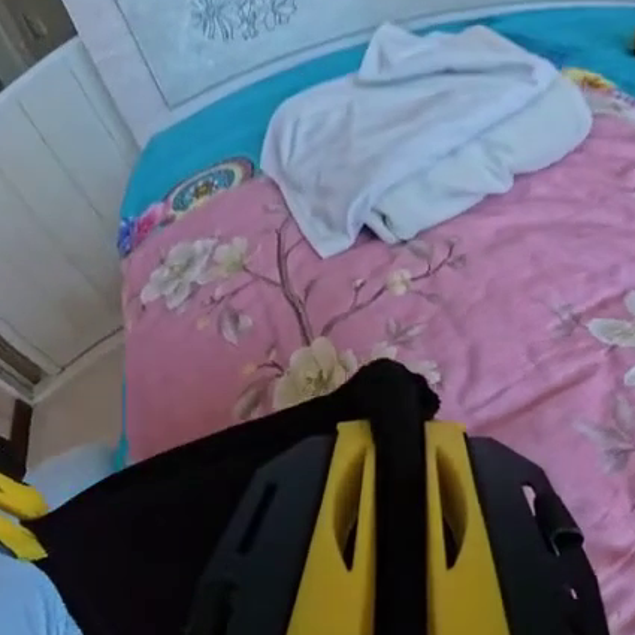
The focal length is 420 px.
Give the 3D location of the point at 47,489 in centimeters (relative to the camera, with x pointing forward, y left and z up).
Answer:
(37.2, 29.2, -15.8)

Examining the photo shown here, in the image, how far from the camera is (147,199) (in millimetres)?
781

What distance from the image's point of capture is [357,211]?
1.338 feet

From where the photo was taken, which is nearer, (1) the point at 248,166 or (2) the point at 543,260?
(2) the point at 543,260

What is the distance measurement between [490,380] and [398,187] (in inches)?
8.24

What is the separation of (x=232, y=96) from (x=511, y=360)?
35.60 inches

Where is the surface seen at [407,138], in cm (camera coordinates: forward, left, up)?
(38.6, -7.9, 17.5)

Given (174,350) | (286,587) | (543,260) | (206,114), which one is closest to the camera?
(286,587)

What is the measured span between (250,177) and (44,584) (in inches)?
23.49

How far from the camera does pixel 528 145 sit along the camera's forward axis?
39.0cm

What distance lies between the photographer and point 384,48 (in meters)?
0.451

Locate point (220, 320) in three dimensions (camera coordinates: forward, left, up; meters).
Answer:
(0.435, 0.100, -0.001)

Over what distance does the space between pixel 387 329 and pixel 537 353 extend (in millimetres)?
123

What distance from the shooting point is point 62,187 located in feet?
3.655

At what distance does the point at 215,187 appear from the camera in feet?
2.211

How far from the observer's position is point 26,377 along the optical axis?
1536mm

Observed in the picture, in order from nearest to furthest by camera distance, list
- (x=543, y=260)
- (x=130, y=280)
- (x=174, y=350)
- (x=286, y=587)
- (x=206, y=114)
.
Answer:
(x=286, y=587) → (x=543, y=260) → (x=174, y=350) → (x=130, y=280) → (x=206, y=114)

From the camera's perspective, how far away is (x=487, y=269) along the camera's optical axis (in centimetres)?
36.0

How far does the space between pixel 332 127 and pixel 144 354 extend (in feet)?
1.067

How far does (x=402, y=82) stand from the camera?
44.5cm

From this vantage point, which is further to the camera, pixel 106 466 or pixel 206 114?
pixel 206 114

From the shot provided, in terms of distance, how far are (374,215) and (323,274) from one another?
0.250ft

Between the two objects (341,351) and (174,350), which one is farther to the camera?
(174,350)
